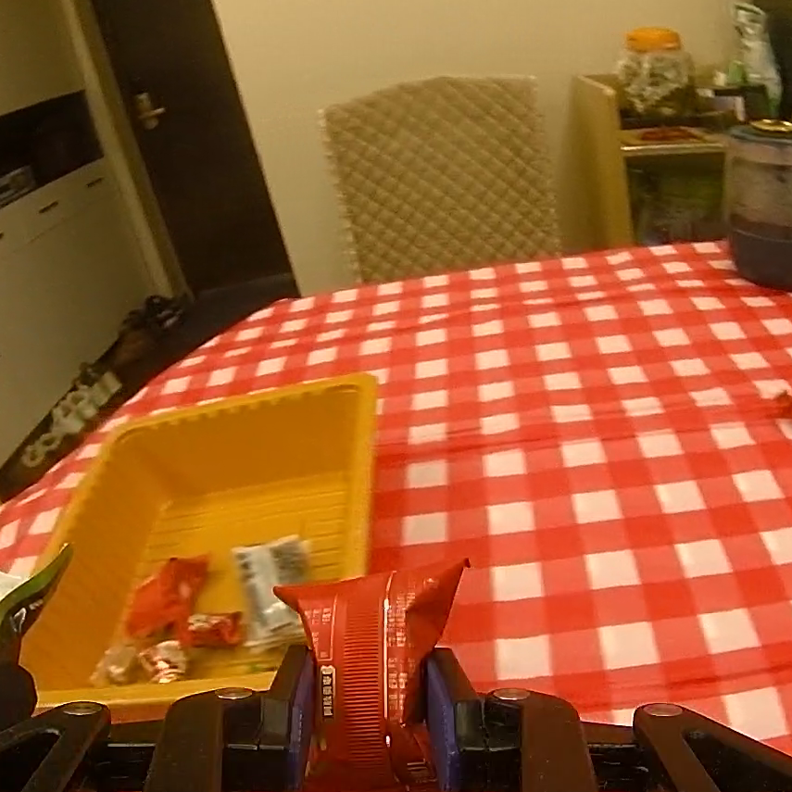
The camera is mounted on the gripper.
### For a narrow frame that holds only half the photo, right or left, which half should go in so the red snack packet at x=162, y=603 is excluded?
right

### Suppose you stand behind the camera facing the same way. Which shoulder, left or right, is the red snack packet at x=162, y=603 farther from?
right

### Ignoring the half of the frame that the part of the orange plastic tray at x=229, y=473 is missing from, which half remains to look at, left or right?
left

